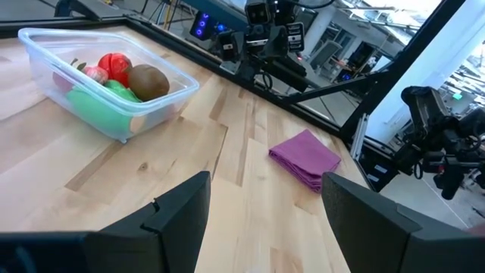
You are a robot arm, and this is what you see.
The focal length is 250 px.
To land the fingertips on the smooth brown egg-shaped kiwi at pixel <148, 83>, translate the gripper 158 millimetres left, 9 millimetres up and 285 millimetres forward.
Taken left-right from the claw, the produce at pixel <115, 63> is located 211 millimetres left.
The estimated depth of the produce at pixel <115, 63> from the camera is 376 millimetres.
